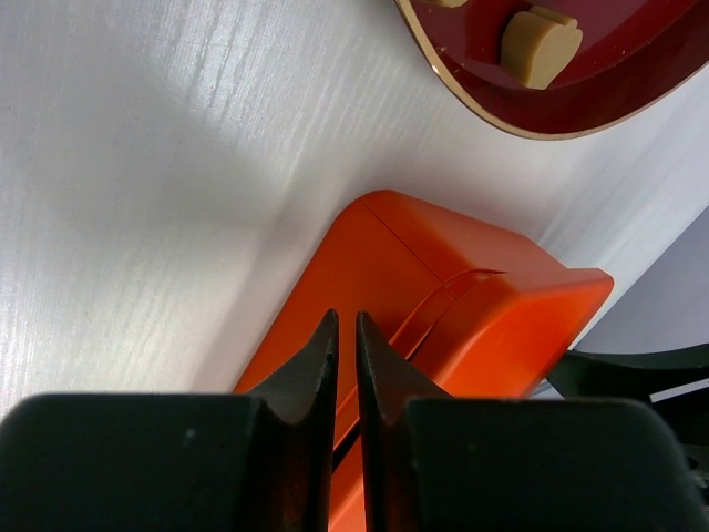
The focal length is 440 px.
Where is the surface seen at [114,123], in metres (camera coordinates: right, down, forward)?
(-0.059, -0.035, 0.105)

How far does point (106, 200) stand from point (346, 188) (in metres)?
0.08

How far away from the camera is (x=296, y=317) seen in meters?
0.18

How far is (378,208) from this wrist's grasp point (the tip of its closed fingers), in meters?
0.04

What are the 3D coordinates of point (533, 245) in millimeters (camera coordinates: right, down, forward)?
(101, -13, 247)

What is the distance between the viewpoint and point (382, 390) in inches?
3.21

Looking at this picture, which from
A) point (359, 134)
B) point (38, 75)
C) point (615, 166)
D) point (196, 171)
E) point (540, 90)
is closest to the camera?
point (38, 75)

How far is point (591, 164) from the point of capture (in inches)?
10.55

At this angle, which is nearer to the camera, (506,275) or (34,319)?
(34,319)

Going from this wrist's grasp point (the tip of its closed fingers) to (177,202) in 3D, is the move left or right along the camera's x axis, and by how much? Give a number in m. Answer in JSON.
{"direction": "left", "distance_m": 0.049}

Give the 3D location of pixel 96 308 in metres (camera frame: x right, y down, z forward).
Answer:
(-0.082, 0.013, 0.137)

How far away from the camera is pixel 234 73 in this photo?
11.4 centimetres

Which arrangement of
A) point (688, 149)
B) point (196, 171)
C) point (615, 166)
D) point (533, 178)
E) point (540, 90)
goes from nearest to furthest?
point (196, 171), point (540, 90), point (533, 178), point (615, 166), point (688, 149)

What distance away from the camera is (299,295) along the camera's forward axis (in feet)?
0.59

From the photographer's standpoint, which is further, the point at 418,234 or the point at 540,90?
the point at 540,90

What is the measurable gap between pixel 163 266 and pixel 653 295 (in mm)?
726

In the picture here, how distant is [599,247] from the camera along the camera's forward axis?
38.8 cm

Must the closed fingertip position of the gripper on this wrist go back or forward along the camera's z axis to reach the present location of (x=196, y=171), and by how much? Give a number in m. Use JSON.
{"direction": "back", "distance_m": 0.024}

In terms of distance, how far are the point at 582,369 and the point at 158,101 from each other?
307 mm

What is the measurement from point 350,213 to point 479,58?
71 mm

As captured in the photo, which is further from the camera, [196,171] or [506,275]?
[506,275]

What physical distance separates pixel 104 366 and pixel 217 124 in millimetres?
97

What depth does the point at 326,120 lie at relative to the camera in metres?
0.14

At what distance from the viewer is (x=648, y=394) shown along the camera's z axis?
0.30m

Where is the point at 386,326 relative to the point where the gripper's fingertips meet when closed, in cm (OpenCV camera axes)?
(1.4, 0.2, 0.1)

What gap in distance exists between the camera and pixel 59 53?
3.58 inches

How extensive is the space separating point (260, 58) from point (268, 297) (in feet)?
0.31
